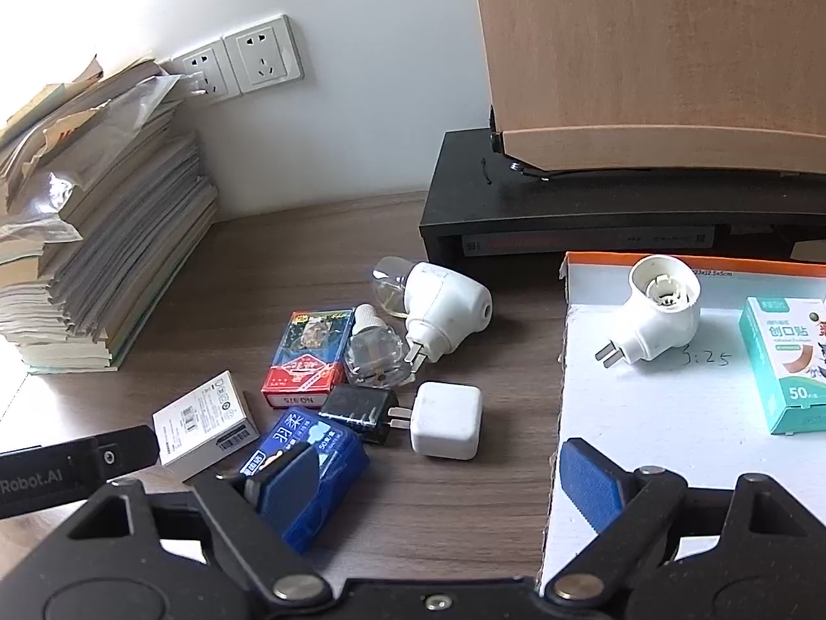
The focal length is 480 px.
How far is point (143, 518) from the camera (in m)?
0.068
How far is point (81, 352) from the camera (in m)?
0.410
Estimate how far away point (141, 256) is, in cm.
46.0
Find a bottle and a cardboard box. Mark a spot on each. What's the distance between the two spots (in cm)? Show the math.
Bottle: pixel (377, 354), depth ~ 33.4 cm
Cardboard box: pixel (209, 423), depth ~ 31.5 cm
Gap across the image ~ 13.3 cm
Depth gap = 33.4 - 31.5 = 1.9 cm
Straight-line distance = sqrt(gap across the image**2 + depth gap**2) = sqrt(13.3**2 + 1.9**2) = 13.4 cm
